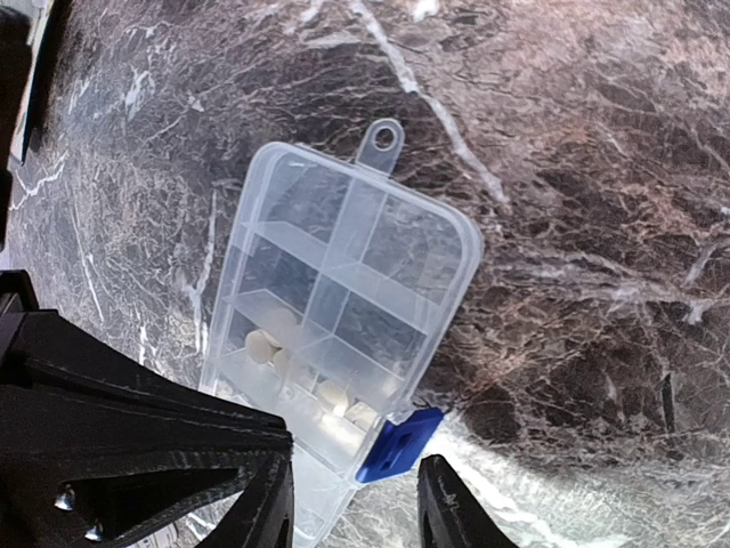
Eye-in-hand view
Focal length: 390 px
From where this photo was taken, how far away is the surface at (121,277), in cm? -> 19.4 cm
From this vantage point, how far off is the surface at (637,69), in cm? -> 6.8 cm
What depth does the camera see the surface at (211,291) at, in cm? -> 15.1 cm
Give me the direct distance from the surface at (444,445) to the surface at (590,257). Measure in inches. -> 2.7 in
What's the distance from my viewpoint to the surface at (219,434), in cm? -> 8.9 cm
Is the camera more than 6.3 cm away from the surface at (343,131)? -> Yes
